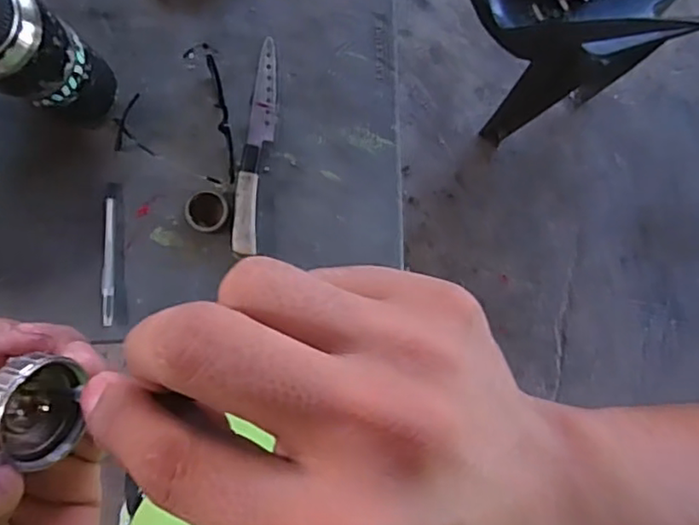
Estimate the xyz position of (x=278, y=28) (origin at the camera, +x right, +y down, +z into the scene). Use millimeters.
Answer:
(-76, -250, 668)

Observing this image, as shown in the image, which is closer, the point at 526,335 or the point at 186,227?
the point at 186,227

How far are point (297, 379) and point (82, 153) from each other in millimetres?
601

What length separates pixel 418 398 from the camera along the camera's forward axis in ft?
0.455

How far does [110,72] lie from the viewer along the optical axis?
649 millimetres

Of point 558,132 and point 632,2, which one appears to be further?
point 558,132

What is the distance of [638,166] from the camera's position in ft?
4.993

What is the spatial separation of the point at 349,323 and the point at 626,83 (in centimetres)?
158.2

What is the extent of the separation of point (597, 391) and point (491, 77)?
2.553 feet

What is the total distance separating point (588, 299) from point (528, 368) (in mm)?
221

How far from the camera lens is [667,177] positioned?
5.079 ft

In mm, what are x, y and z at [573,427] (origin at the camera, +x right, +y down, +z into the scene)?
(69, 51, 193)

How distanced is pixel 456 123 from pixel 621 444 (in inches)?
51.70

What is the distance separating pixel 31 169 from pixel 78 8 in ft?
0.578

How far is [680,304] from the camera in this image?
60.59 inches

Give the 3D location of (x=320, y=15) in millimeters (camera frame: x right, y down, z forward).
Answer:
(-31, -263, 668)

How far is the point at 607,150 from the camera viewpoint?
150.0 cm

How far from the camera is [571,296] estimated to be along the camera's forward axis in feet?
4.833

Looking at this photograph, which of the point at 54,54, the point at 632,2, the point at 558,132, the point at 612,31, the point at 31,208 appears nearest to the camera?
the point at 54,54

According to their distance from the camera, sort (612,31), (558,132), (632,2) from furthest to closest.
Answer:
(558,132) > (632,2) > (612,31)

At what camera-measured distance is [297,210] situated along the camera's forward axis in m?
0.674

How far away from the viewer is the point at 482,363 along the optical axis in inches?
6.33

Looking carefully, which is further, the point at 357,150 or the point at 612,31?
the point at 612,31
